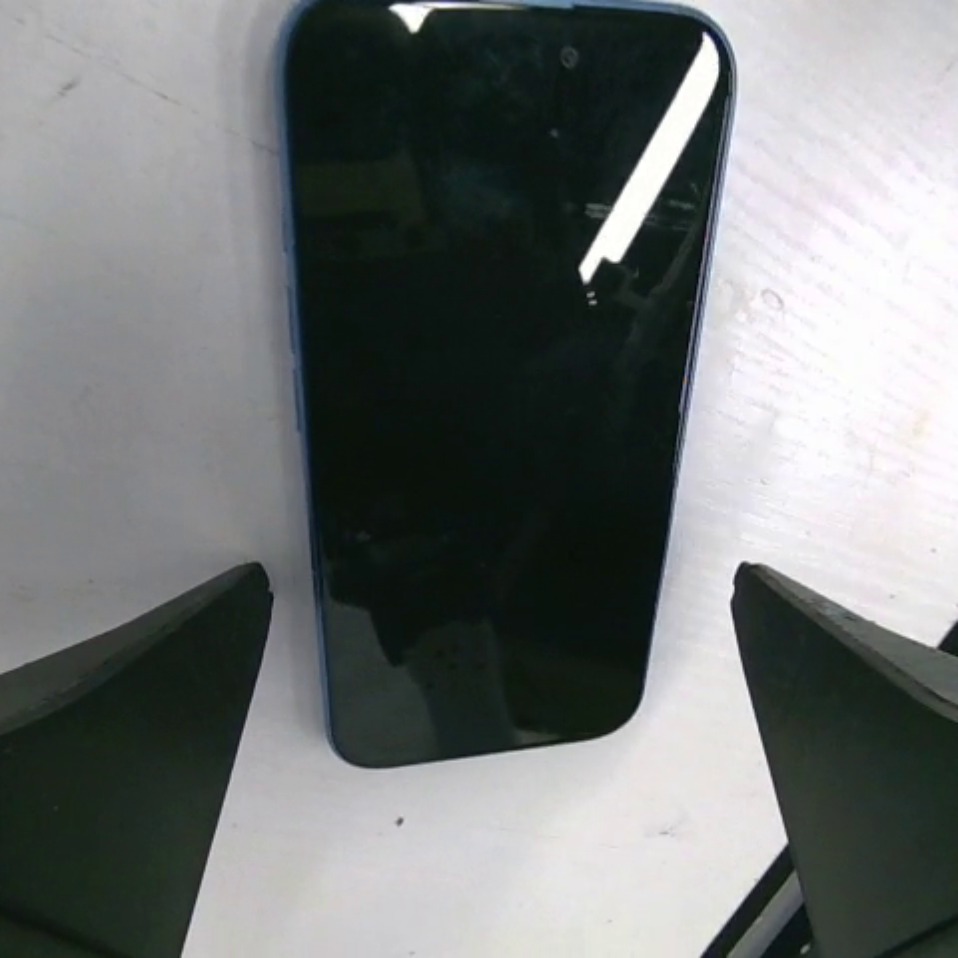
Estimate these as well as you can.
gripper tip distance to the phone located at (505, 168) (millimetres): 73
